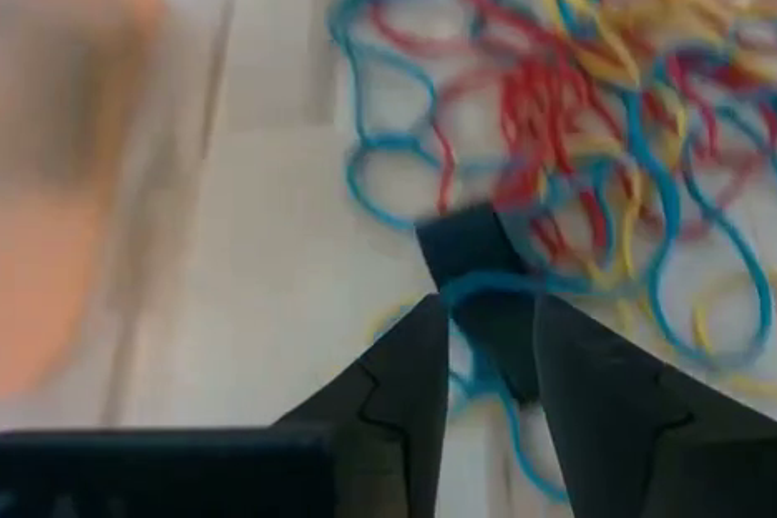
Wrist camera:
Input: With respect to the gripper, is the orange translucent bin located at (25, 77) located on the left or on the right?
Output: Left.
Input: How far forward along the gripper's axis does the orange translucent bin sit relative to the gripper's fingertips?
Output: ~0.108 m.
Input: What vertical jog, in the gripper's own frame, puts the fingertips in line with the orange translucent bin?
Output: 0.039 m up.
